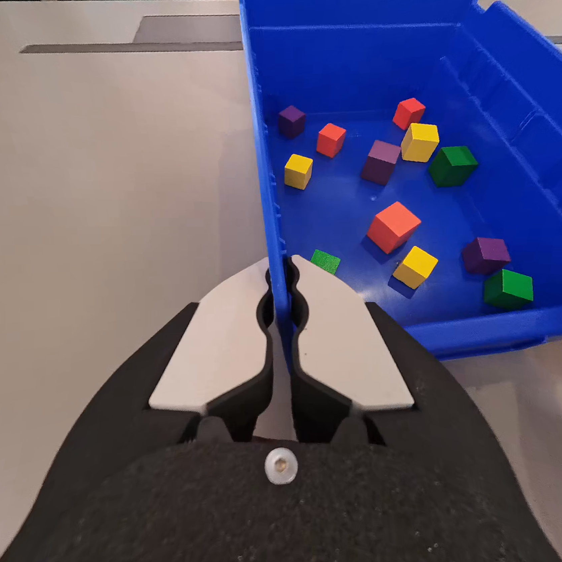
(1) What depth would a depth sensor at the camera report for the blue box near (347, 61)? I need it in inches. Reply in plain English.
Solution: The z-distance from the camera to the blue box near (347, 61) is 10.2 inches.
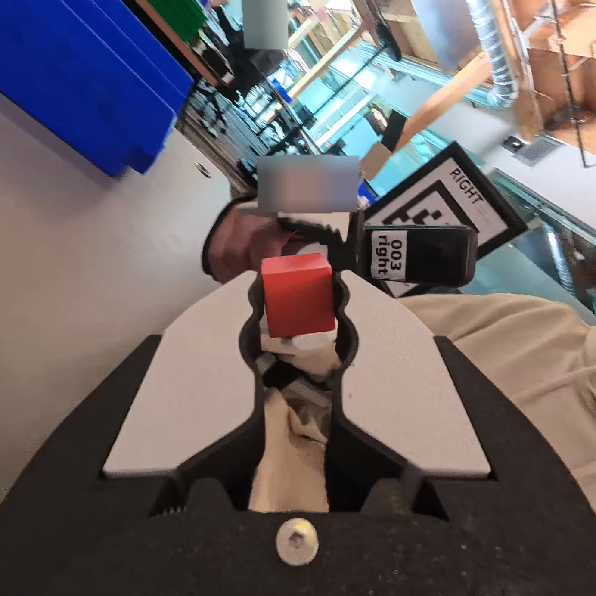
(2) What depth would a depth sensor at the camera report for the blue box near (23, 35)? I need it in inches. Reply in plain English.
Solution: The z-distance from the camera to the blue box near (23, 35) is 11.4 inches.
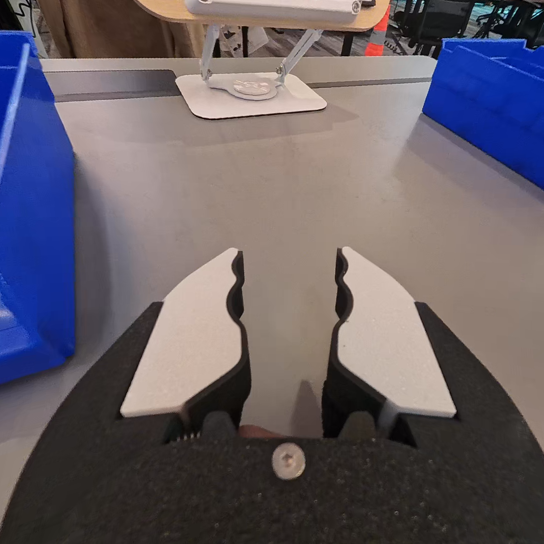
(3) What depth would a depth sensor at the camera report for the white stand near (250, 96)? I need it in inches. Reply in plain English.
Solution: The z-distance from the camera to the white stand near (250, 96) is 17.5 inches.
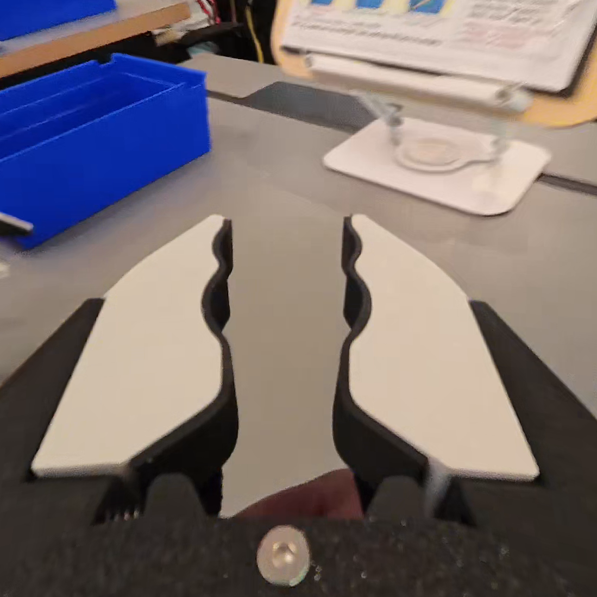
(4) What depth would a depth sensor at the camera report for the blue box near (84, 138)? I need it in inches. Reply in plain English.
Solution: The z-distance from the camera to the blue box near (84, 138) is 16.9 inches.
